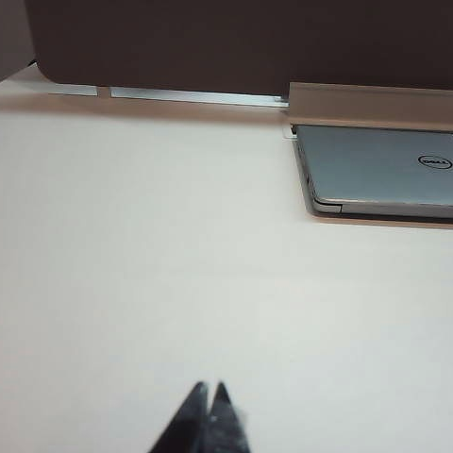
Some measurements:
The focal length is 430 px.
Q: What left-right shift would put the TCP in line with the silver-grey laptop?
A: 158 mm right.
Q: How far to go forward till I'm level with the silver-grey laptop?
A: 406 mm.
